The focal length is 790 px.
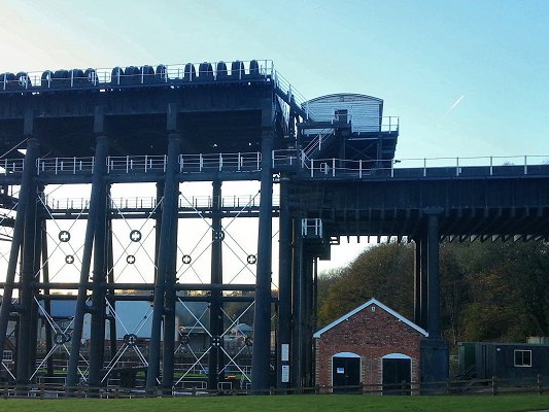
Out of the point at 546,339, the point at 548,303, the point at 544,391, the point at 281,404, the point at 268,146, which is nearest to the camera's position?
the point at 281,404

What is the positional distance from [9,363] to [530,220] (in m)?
43.2

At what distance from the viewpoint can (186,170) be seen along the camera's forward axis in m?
47.4

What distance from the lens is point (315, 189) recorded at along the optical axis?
1695 inches

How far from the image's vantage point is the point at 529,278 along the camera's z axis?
256ft

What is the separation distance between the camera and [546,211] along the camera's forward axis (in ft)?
138

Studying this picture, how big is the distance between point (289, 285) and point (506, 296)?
45201 mm

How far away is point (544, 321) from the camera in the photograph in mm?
76731

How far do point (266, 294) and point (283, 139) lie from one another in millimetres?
12176

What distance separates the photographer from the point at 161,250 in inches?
1634

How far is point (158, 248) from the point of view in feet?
164

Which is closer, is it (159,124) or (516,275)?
(159,124)

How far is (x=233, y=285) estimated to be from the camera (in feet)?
135

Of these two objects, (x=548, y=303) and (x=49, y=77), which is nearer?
(x=49, y=77)

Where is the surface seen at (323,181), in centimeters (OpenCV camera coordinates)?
(267, -131, 4284)

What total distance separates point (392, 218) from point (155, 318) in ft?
46.9

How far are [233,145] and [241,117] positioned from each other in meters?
6.61

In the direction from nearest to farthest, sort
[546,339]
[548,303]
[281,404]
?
[281,404] < [546,339] < [548,303]

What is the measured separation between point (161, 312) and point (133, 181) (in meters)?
8.15

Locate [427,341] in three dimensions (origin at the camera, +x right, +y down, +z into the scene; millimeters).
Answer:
(7697, 6801, 39928)

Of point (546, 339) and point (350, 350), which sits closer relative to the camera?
point (350, 350)

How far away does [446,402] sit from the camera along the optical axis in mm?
29136

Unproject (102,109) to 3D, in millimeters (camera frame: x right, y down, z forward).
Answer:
(-9760, -5466, 44459)
